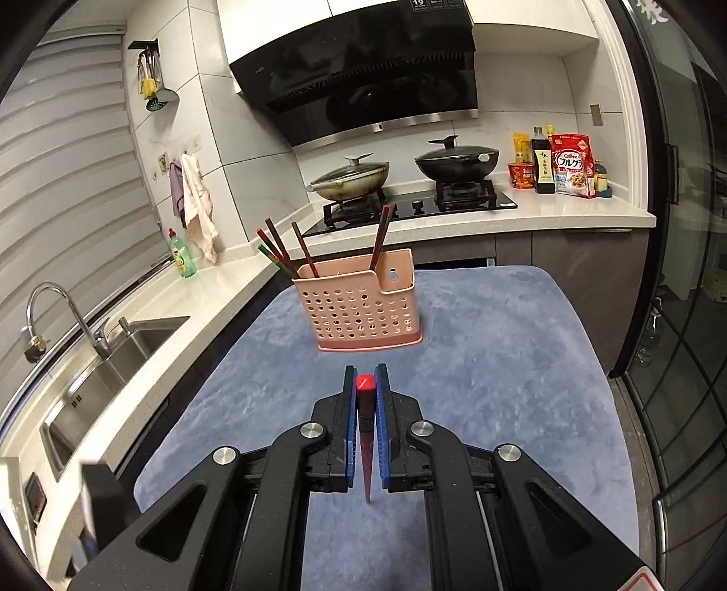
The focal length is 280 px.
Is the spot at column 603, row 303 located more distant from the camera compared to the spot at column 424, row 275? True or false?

True.

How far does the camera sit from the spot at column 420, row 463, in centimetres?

Along the camera's viewing axis, the spot at column 420, row 463 is 6.9 cm out.

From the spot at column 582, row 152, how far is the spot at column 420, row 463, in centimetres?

The actual distance between the spot at column 582, row 152 and the spot at column 420, row 463 is close to 118.0 cm.

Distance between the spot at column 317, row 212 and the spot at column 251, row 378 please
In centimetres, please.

The direct distance between the spot at column 317, row 212 and the spot at column 251, row 378 works out to 107.7 cm.

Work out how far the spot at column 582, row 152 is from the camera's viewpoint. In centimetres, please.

The distance from the camera to the spot at column 582, row 152 is 69.5 cm.

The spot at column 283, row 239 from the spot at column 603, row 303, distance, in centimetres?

The spot at column 283, row 239 and the spot at column 603, row 303 sit about 125.7 cm from each other.

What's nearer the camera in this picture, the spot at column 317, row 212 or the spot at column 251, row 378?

Of the spot at column 317, row 212 and the spot at column 251, row 378, the one in front from the camera's view is the spot at column 251, row 378.

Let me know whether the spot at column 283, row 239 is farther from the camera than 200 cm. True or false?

False.

